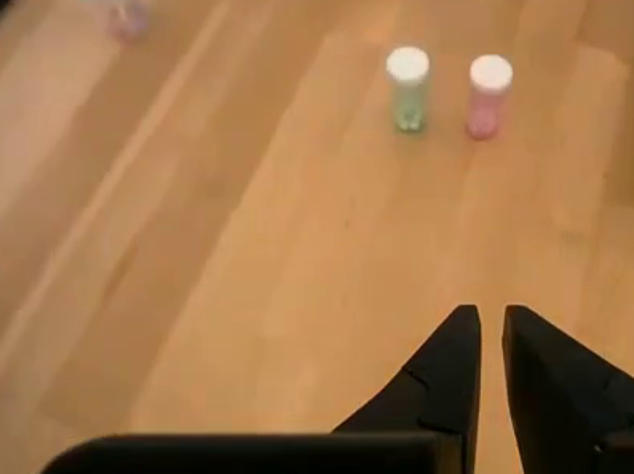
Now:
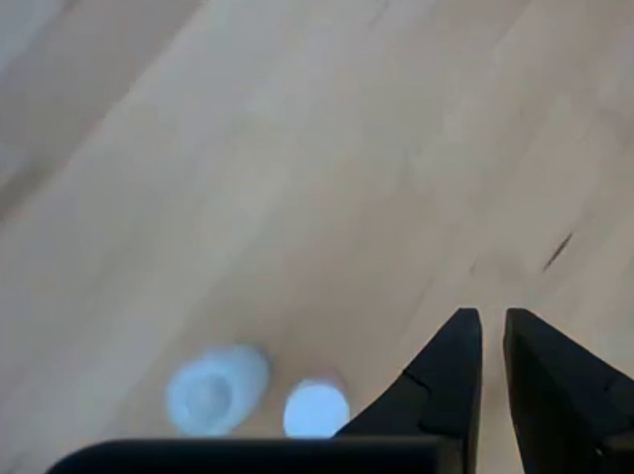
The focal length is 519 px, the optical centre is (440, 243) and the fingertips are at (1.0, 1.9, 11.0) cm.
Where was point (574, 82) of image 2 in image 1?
[530, 216]
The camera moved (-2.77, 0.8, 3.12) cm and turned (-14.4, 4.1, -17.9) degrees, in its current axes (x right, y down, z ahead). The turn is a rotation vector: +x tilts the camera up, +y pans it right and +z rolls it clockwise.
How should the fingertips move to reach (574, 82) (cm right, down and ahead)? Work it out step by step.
In image 1: (530, 216)
Lens distortion: small
Corrected for the turn = (530, 216) rotated by (14.4, -4.1, 17.9) degrees = (520, 108)
Shift in x = 520 - 574 = -54 px
Pixels from centre = 520 - 440 = 80 px
Depth = (focal length · move right - pixels from centre · move ahead) / shift = (519 · (-2.77) - 80 · 3.12) / (-54) = (-1437.63 - 249.6) / (-54) = -1687.23 / (-54) = 31.2 cm
Right of the camera = (x - centre x) · depth / focal length = (574 - 440) · 31.2 / 519 = 8.1 cm
Down from the camera = (y - centre y) · depth / focal length = (82 - 243) · 31.2 / 519 = -9.7 cm
Offset = (right, down, depth) - fingertips = (8.1, -9.7, 31.2) - (1.0, 1.9, 11.0) = (7.1, -11.6, 20.2) cm
Between the fingers? no
